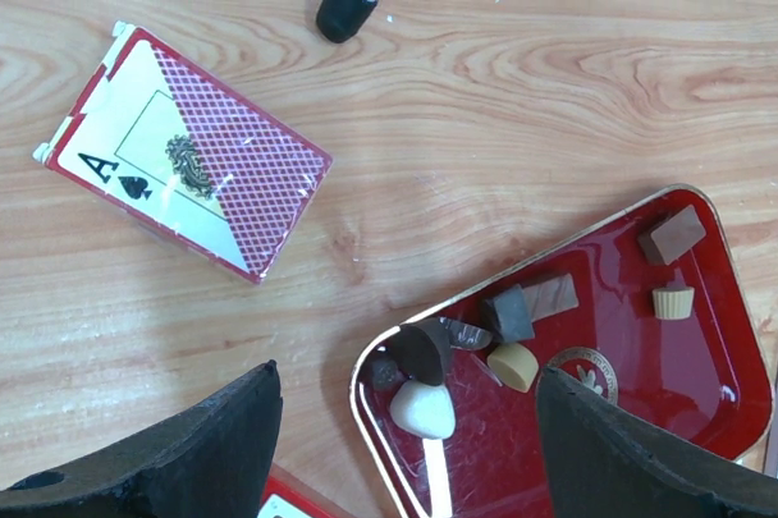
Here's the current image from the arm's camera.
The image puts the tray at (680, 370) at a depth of 13 inches.
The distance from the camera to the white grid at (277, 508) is 9 inches.
